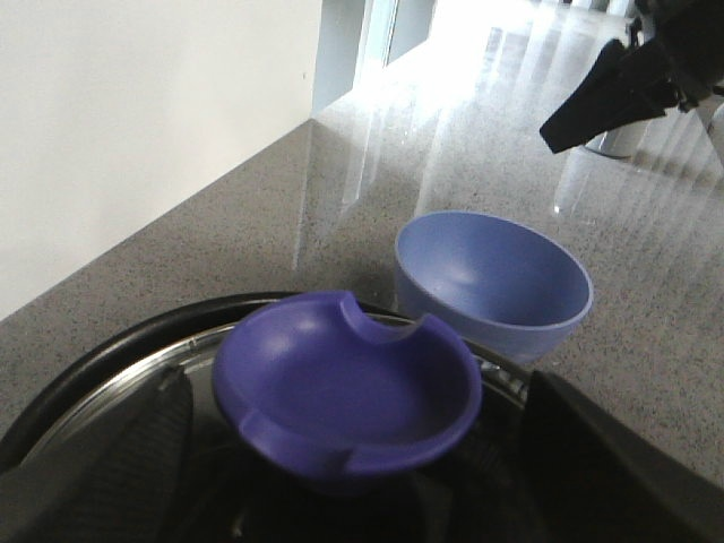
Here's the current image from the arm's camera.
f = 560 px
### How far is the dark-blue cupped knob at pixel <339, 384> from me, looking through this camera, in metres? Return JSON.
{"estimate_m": 0.134}

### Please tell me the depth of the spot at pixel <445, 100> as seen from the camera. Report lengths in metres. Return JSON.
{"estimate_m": 0.932}

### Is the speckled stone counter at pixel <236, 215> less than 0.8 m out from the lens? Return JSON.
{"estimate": true}

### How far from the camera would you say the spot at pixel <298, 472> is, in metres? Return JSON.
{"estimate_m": 0.114}

